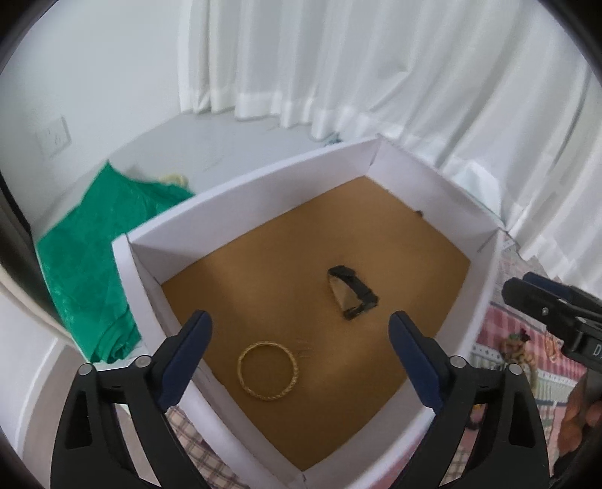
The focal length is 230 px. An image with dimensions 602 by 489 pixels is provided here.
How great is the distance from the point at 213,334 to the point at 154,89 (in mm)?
754

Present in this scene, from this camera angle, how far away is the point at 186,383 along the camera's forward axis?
0.237 ft

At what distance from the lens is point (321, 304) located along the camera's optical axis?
0.921 ft

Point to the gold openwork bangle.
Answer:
[268, 370]

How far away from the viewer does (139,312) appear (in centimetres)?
14.8

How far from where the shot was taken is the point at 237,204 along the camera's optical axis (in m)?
0.277

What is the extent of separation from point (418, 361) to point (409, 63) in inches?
21.69

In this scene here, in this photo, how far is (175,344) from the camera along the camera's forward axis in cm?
7.6

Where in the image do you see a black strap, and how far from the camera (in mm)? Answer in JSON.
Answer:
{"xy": [351, 291], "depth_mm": 267}

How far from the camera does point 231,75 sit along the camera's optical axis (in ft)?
1.805

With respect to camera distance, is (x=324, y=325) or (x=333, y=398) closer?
(x=333, y=398)

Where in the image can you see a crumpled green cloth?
(86, 259)

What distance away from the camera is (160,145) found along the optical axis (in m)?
0.511

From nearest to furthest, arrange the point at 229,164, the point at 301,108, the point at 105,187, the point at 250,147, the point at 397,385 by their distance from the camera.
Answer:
the point at 397,385
the point at 105,187
the point at 229,164
the point at 250,147
the point at 301,108

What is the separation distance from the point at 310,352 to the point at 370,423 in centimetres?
11.1

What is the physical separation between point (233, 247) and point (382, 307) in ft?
0.714

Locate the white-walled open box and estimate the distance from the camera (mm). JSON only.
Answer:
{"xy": [240, 195], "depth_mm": 269}

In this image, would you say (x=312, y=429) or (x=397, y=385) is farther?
(x=397, y=385)

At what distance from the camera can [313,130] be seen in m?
0.559

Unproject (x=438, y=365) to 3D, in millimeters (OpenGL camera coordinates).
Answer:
(49, -41, -64)

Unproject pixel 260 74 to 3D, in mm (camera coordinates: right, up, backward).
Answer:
(-110, 496, -515)
